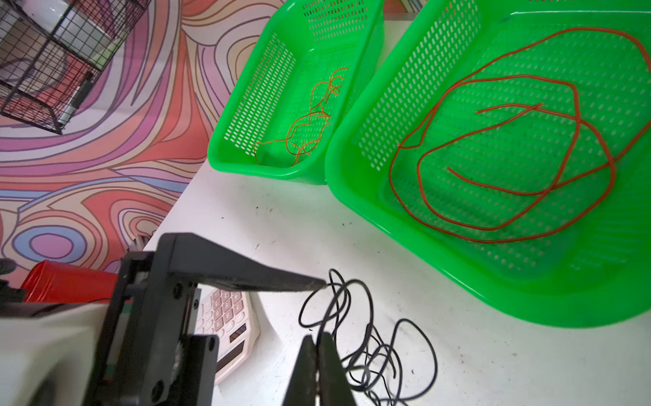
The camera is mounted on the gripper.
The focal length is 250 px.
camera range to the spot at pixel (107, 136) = 21 inches
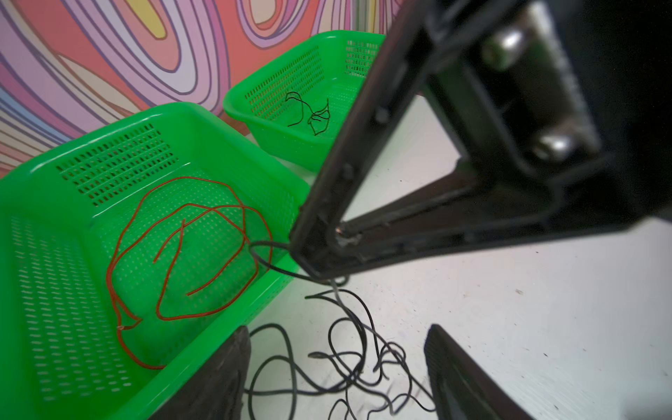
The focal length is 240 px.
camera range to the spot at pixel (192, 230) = 14 inches
